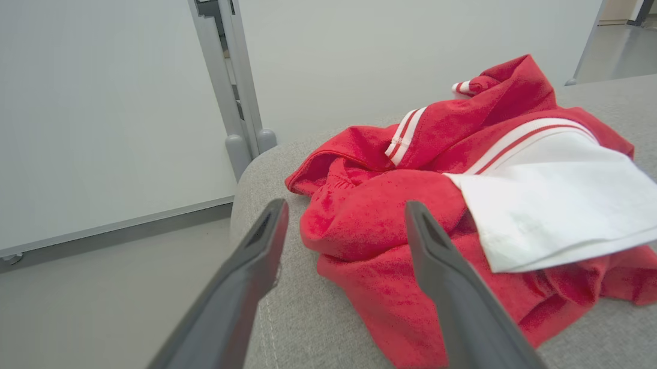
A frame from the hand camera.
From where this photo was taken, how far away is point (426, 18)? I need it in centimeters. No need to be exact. 64 centimeters.
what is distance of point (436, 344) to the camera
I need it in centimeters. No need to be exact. 13 centimeters.
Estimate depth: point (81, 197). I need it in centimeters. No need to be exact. 63 centimeters.
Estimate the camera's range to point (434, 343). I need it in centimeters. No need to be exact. 13 centimeters.
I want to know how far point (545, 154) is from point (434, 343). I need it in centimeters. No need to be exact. 12 centimeters.
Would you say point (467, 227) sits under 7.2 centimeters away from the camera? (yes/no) No.
